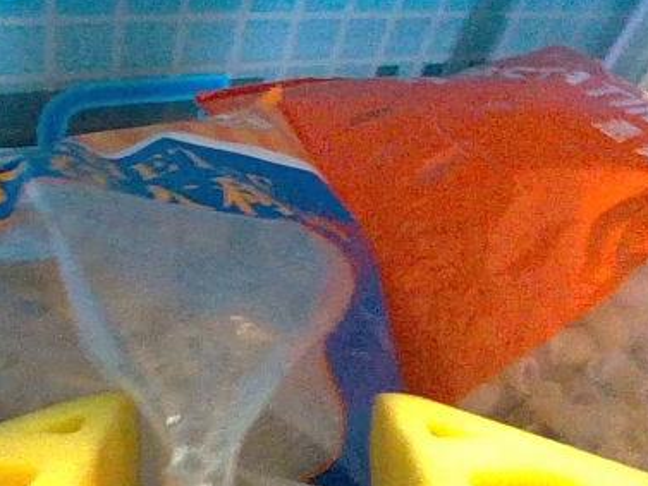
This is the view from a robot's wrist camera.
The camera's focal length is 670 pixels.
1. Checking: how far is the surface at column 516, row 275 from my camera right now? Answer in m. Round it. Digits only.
0.19
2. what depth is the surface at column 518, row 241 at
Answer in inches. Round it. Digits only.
8
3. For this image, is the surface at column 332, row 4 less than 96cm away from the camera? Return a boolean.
true
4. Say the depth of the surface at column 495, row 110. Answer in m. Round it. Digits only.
0.22
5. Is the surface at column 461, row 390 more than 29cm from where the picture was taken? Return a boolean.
false
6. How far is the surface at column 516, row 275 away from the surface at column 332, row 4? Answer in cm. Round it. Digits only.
28
